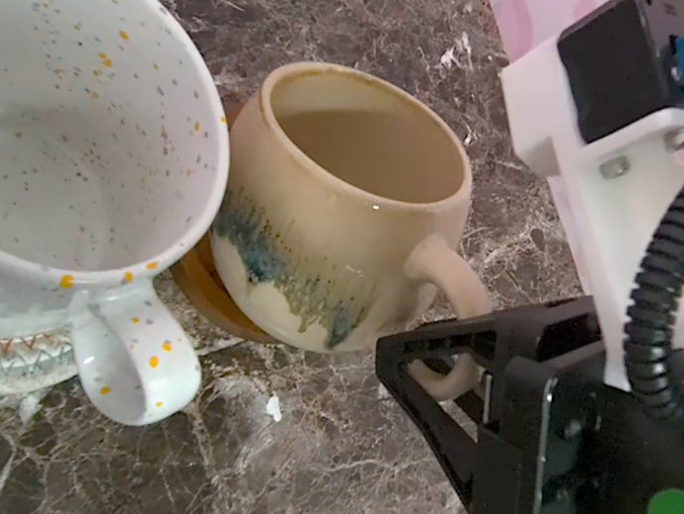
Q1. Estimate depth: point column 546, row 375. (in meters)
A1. 0.151 meters

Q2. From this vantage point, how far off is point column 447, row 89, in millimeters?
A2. 455 millimeters

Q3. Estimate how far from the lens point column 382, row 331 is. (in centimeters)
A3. 25.6 centimeters

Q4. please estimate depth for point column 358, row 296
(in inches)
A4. 9.6 inches

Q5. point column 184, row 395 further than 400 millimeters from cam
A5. no

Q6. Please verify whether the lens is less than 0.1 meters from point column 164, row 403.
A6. no

